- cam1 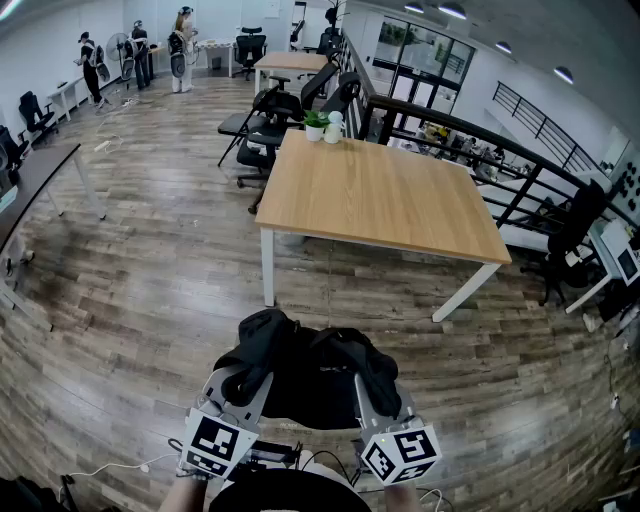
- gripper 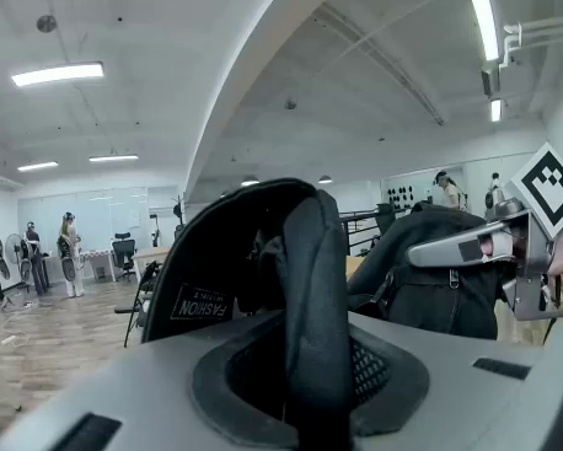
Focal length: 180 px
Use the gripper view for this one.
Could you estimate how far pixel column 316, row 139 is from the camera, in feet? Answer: about 19.9ft
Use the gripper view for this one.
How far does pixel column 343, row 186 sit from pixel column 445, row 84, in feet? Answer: about 18.3ft
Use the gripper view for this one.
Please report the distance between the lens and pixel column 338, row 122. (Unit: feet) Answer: about 16.2ft
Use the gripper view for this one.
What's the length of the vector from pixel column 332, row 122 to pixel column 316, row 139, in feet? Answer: about 3.9ft
